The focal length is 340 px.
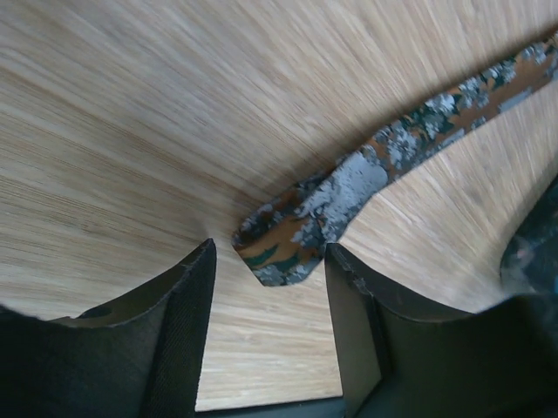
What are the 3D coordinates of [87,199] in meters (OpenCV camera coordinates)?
(-0.065, -0.004, 0.114)

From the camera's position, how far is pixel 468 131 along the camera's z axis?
22.2 cm

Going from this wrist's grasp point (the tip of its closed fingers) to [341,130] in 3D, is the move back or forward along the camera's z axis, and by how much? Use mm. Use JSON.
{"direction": "forward", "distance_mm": 22}

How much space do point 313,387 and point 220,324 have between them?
0.464 ft

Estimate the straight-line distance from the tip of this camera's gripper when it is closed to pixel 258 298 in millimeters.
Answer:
50

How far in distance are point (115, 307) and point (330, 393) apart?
275 millimetres

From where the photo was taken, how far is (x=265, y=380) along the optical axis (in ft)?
0.749

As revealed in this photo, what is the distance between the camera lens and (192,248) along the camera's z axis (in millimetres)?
148

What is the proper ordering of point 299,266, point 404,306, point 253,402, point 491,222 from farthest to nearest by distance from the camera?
point 491,222 → point 253,402 → point 299,266 → point 404,306

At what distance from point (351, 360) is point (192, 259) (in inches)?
2.58

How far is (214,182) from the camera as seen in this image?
5.54 inches

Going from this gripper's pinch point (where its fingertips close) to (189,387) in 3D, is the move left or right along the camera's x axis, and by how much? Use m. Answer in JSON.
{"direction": "left", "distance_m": 0.026}

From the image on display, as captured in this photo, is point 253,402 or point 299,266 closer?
point 299,266

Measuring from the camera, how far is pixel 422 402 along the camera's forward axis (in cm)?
6.4

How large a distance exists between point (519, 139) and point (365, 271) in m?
0.292

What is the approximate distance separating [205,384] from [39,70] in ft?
0.562

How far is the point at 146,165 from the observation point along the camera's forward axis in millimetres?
121

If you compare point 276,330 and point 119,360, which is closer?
point 119,360

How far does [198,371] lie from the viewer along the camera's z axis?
0.399ft

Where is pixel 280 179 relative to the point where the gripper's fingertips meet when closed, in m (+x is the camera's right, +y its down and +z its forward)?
(0.004, -0.033, 0.012)

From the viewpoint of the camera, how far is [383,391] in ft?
0.257

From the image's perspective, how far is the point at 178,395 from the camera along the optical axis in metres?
0.096

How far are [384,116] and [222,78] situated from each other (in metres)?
0.100

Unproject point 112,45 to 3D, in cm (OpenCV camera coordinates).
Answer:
(-5.0, -4.9, 10.0)

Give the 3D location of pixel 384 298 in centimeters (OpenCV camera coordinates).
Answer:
(2.7, 2.3, 8.8)

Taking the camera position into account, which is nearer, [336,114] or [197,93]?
[197,93]

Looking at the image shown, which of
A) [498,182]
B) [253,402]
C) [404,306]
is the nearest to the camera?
[404,306]
